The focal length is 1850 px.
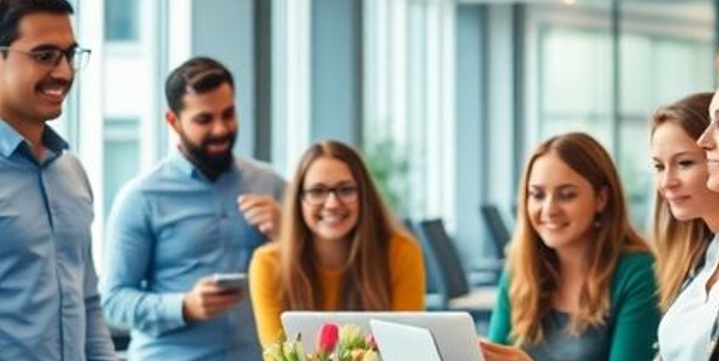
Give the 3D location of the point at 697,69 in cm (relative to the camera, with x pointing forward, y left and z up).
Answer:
(1732, -318, 104)

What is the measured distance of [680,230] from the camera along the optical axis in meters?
3.81

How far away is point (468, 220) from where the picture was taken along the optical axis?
670 inches

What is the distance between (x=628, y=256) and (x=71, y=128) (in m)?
5.30

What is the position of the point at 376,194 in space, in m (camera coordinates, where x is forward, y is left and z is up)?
(4.58, -0.04, -0.03)

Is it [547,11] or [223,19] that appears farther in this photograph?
[547,11]

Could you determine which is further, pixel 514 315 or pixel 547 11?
pixel 547 11

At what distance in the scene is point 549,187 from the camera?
3987 mm

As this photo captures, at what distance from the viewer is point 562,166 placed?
3.99 meters

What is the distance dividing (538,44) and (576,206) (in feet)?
45.2

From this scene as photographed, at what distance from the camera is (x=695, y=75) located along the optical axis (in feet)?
56.8

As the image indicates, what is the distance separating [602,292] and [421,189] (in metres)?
12.4

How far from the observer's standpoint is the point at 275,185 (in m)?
5.41

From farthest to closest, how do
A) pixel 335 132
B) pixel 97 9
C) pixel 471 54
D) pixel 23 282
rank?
pixel 471 54
pixel 335 132
pixel 97 9
pixel 23 282

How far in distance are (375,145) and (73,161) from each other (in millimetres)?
10604

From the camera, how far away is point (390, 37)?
1545 centimetres

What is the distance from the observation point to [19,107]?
11.8 feet

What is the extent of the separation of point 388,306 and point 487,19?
13.0 metres

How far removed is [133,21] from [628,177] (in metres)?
8.38

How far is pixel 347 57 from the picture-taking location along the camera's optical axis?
12.5 metres

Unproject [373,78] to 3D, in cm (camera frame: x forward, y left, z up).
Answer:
(1487, -11, 82)

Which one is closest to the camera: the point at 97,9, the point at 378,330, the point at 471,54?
the point at 378,330
